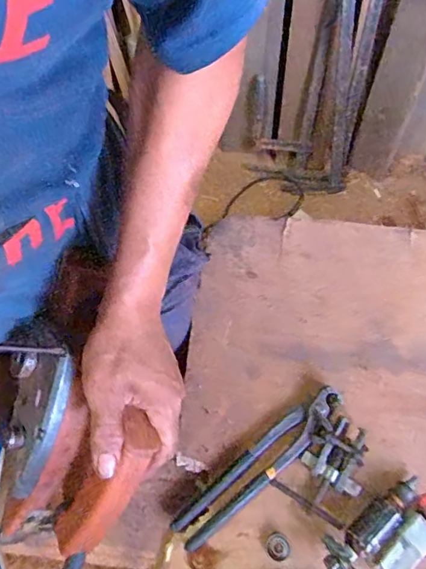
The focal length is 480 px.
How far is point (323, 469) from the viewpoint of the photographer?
0.513m

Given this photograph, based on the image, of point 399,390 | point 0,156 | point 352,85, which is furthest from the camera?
point 352,85

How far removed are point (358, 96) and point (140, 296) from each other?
107.4cm

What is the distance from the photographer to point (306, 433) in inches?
20.57

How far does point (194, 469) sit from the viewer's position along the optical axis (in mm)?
531

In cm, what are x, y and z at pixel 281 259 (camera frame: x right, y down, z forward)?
(8.5, -3.2, 60.3)

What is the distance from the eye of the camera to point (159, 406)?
1.261 ft

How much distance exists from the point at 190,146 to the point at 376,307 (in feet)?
1.129

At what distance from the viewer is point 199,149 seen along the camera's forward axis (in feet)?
1.199

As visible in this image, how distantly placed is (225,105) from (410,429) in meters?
0.399

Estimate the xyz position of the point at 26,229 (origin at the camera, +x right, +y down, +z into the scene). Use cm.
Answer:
(-14.2, -4.2, 36.3)

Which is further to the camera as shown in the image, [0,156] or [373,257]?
[373,257]

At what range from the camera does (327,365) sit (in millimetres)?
562

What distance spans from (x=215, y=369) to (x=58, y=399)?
204mm

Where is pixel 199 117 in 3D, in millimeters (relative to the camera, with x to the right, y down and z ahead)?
(-10, -125, 355)

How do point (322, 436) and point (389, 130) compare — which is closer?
point (322, 436)

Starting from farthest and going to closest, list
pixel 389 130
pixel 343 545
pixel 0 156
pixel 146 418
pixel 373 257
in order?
1. pixel 389 130
2. pixel 373 257
3. pixel 343 545
4. pixel 146 418
5. pixel 0 156

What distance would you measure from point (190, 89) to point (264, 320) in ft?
1.026

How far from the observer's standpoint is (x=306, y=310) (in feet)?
1.930

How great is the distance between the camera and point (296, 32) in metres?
1.209

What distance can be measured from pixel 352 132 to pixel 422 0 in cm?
33.7

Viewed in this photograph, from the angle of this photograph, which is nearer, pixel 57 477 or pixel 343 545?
pixel 57 477

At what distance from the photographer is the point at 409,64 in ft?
4.055
